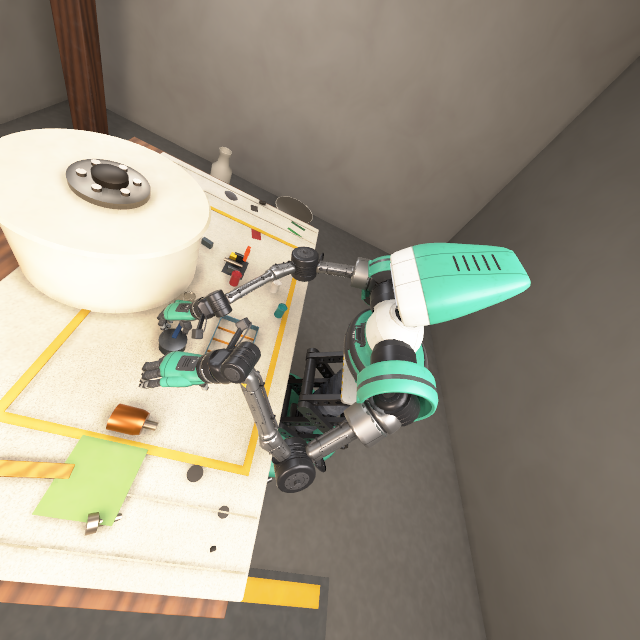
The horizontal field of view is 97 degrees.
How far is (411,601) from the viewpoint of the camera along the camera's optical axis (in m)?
1.488

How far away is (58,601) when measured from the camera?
1.797 feet

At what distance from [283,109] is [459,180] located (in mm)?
1763

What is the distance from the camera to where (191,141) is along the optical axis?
2.733m

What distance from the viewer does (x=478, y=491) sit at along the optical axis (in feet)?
6.179

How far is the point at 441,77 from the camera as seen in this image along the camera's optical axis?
2181mm

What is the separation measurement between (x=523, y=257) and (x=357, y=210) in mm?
1631

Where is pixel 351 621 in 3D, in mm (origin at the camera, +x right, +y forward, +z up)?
(149, 1331, -1427)

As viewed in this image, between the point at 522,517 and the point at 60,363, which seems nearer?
the point at 60,363

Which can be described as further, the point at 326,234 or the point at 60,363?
the point at 326,234

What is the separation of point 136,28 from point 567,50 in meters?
3.192

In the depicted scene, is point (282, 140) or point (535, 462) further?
point (282, 140)

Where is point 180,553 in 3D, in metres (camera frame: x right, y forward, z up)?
(-0.321, 0.647, -0.537)

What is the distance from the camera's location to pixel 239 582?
66.4 cm

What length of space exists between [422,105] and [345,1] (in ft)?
2.895

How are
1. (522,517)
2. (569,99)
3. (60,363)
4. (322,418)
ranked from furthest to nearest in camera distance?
(569,99)
(522,517)
(322,418)
(60,363)

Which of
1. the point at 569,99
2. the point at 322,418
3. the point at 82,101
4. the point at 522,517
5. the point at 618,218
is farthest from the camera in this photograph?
the point at 569,99

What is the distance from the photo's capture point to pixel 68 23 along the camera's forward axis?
5.625ft

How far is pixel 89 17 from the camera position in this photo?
1.741 metres

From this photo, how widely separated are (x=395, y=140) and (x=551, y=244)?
154.7cm

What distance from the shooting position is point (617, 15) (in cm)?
185.4

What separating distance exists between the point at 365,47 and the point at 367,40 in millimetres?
39

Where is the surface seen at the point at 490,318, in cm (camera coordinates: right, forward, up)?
(140.1, 231.0, 1.2)
